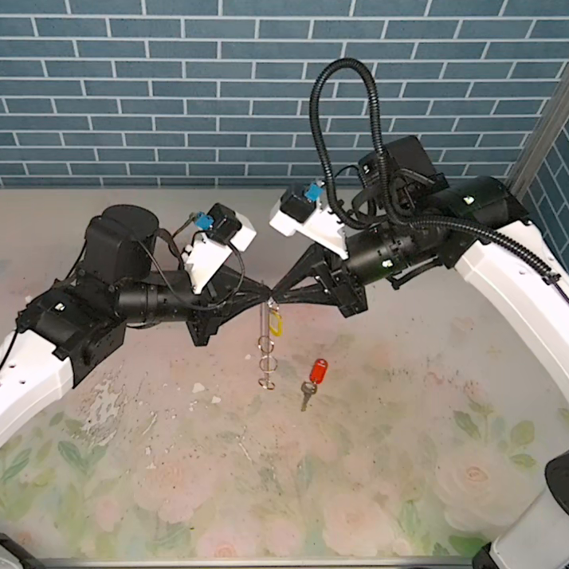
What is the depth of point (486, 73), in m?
1.061
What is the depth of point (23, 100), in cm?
110.0
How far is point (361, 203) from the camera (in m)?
0.617
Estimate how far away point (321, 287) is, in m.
0.664
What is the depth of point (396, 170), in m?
0.592
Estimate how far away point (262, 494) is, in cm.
84.9
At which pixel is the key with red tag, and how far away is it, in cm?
(317, 374), 96.5 cm
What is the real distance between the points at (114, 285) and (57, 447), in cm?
44.7
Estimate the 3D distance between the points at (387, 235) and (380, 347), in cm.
43.8
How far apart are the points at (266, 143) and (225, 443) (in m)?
0.586
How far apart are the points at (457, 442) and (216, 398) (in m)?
0.376
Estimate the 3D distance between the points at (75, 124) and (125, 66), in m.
0.170
